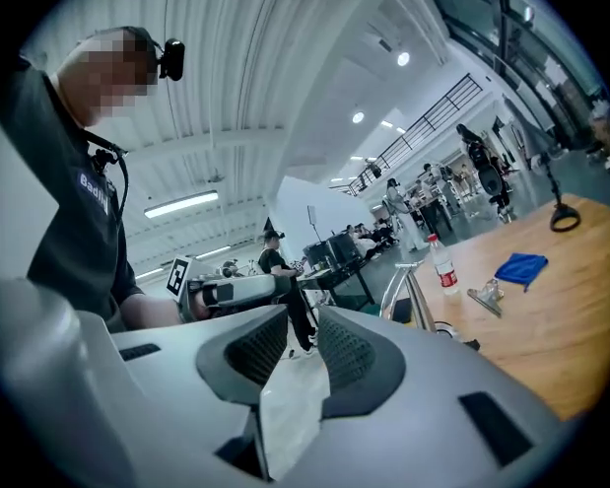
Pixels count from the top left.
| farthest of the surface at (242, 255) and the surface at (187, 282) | the surface at (242, 255) |
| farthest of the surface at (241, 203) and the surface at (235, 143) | the surface at (241, 203) |
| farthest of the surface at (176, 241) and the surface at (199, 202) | the surface at (176, 241) |
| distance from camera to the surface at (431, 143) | 3.37 m |
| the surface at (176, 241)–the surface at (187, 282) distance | 4.64 m |
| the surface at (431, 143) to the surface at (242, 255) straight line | 7.21 m |
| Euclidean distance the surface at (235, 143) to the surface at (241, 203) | 1.93 m |
